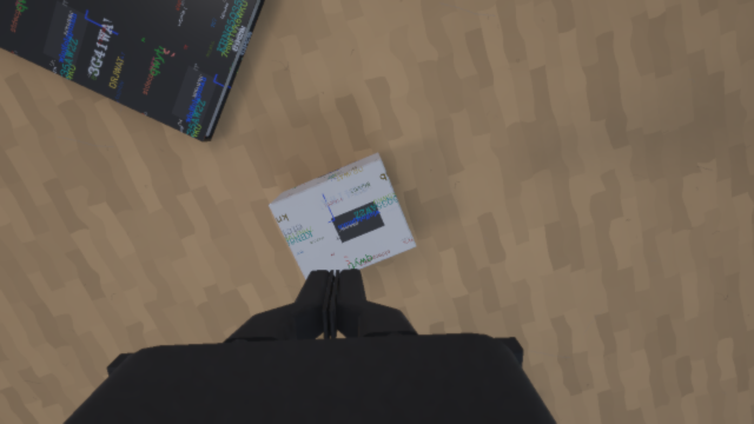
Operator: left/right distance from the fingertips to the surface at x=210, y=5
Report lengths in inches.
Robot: 2.8 inches left
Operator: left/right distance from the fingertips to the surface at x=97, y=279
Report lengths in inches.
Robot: 6.6 inches left
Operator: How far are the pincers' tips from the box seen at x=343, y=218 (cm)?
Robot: 7.5 centimeters
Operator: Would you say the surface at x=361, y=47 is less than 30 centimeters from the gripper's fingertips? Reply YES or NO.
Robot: YES
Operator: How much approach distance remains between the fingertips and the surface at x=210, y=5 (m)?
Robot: 0.101 meters
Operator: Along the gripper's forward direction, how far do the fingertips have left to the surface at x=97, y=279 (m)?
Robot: 0.112 meters
